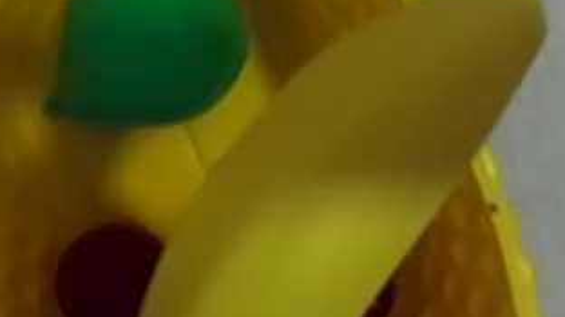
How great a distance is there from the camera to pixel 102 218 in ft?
0.884

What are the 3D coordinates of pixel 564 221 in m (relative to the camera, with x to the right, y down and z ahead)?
(0.127, 0.028, 0.296)

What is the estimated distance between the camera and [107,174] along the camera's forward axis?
0.270 metres

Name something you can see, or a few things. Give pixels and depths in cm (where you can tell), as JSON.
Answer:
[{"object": "small red fruit", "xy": [107, 281], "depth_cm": 25.4}, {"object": "green pear", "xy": [145, 38], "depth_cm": 22.7}, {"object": "banana", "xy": [337, 223]}]

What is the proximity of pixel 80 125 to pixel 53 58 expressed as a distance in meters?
0.028

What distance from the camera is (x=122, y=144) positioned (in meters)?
0.269

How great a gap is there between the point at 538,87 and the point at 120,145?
0.178 metres

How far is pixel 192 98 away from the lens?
0.238m

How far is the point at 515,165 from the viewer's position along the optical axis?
295 millimetres

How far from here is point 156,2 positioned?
0.226 meters

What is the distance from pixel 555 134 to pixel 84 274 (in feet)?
0.673

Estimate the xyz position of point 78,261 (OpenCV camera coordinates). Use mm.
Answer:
(-77, 40, 257)

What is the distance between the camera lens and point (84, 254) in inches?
10.16

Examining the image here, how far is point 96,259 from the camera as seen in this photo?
257 mm
